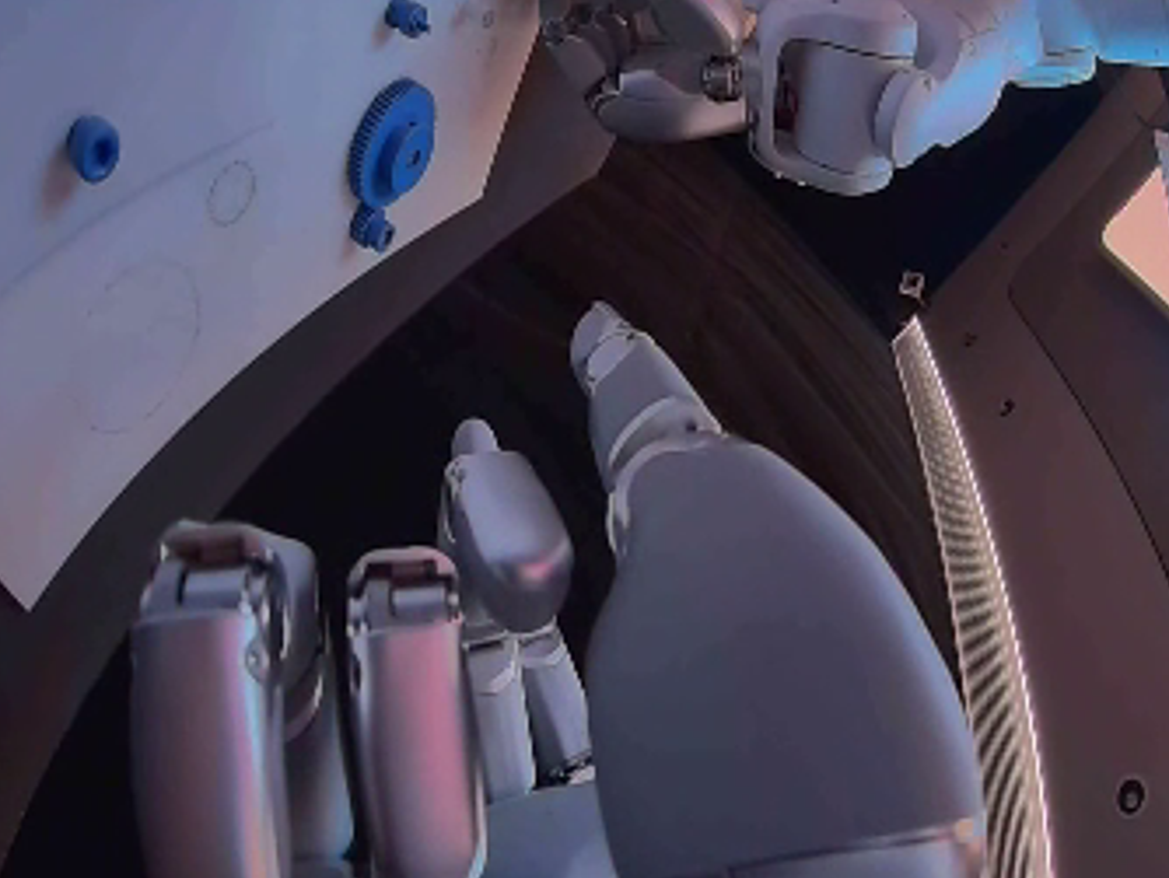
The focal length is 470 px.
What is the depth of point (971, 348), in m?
1.919
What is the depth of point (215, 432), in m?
0.207
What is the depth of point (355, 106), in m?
0.172
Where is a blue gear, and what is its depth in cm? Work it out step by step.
Location: (393, 148)
Endpoints: (365, 200), (422, 88)
Apparent size = √((422 - 365)² + (200 - 88)²) = 126 px
Physical size ≈ 5.5 cm
Distance = focal length × physical size / apparent size = 470 × 5.5 / 126 = 20.5 cm
